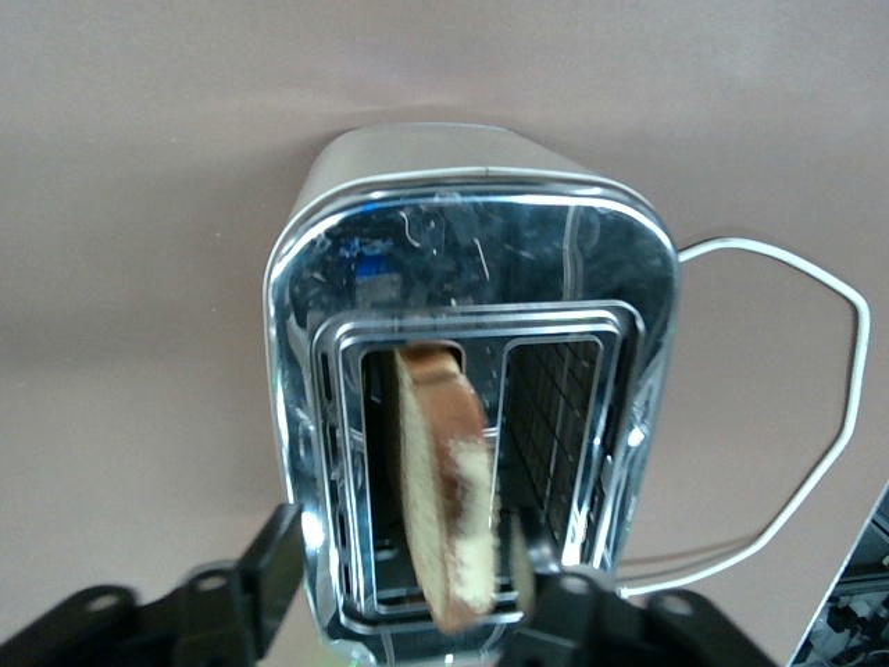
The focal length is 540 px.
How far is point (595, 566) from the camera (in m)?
0.26
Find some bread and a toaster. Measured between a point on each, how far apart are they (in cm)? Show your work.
Bread: pixel (445, 488), depth ≈ 17.2 cm
Toaster: pixel (474, 278), depth ≈ 18.0 cm
Offset in the image plane ≈ 6.9 cm
Depth offset = 18.0 - 17.2 = 0.8 cm
Straight-line distance = sqrt(offset in the image plane^2 + depth offset^2) = sqrt(6.9^2 + 0.8^2) = 6.9 cm
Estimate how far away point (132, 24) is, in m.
0.28
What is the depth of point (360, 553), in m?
0.24
